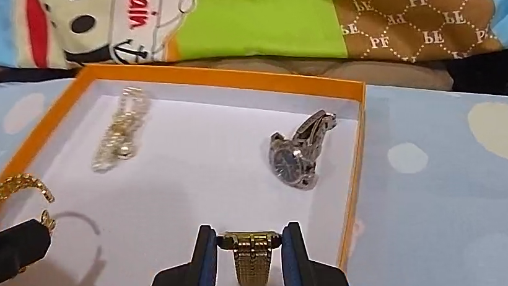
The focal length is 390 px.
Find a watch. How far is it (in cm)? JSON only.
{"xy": [294, 156], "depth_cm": 20.4}
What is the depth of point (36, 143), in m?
0.234
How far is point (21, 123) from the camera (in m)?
0.292
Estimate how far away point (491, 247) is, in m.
0.166
